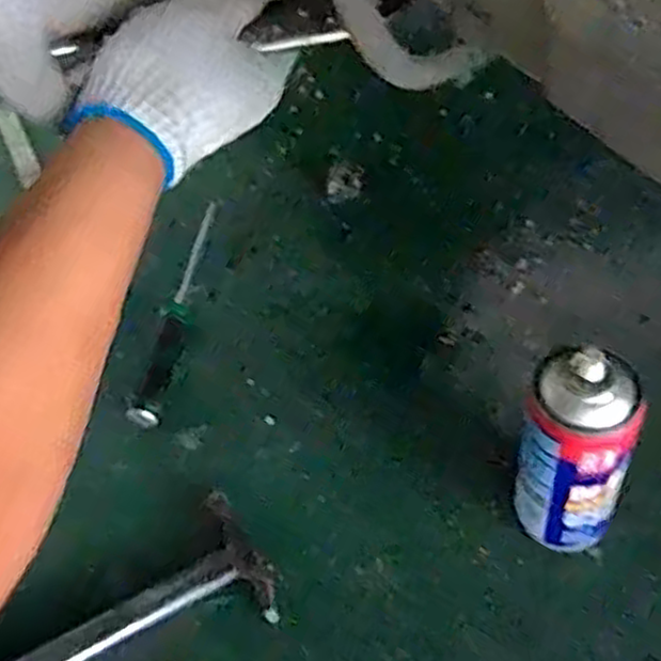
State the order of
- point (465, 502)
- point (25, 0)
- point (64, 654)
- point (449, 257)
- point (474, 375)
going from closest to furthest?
1. point (25, 0)
2. point (64, 654)
3. point (465, 502)
4. point (474, 375)
5. point (449, 257)

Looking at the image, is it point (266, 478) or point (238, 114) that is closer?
point (238, 114)

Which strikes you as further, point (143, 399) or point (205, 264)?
point (205, 264)

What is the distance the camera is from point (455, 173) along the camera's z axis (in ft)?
2.547

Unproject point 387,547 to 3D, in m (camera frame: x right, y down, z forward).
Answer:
(0.041, 0.156, 0.568)

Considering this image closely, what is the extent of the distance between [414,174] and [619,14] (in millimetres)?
560

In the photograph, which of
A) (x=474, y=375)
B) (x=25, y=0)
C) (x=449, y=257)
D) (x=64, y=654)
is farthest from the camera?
(x=449, y=257)

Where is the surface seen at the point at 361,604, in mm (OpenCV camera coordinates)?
(21, 187, 538)

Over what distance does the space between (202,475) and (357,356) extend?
165mm

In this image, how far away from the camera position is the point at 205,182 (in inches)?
30.60

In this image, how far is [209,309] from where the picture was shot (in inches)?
27.60

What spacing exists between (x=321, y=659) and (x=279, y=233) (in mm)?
387

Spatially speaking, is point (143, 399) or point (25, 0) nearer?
point (25, 0)

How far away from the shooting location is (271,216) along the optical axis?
76.1 centimetres

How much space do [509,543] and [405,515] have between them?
7.7 cm

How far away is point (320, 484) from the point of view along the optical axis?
1.975 feet

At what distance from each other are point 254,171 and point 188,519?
1.205ft

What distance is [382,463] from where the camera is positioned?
612 millimetres

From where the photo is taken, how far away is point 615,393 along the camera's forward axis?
433 mm

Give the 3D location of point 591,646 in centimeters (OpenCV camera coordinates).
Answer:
(17.0, 20.6, 51.3)

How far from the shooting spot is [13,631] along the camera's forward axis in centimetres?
53.5

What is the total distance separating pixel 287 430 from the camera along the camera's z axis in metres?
0.629

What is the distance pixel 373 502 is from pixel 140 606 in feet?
0.588
